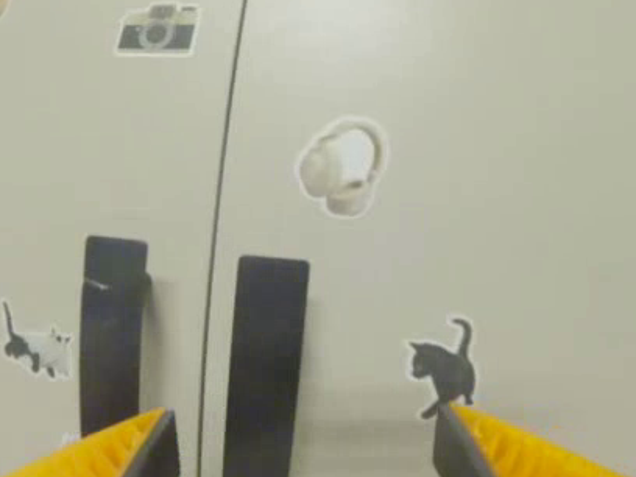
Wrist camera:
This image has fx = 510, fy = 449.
**Pixel (125, 382) closer than pixel (454, 28)?**
yes

**What's the 3D distance pixel (482, 83) to pixel (454, 28)? A rough figure will do. Don't use digits.**
four centimetres

**Report the depth value at pixel (114, 155). A rough figure will do. Don't use digits.**
twenty-six centimetres

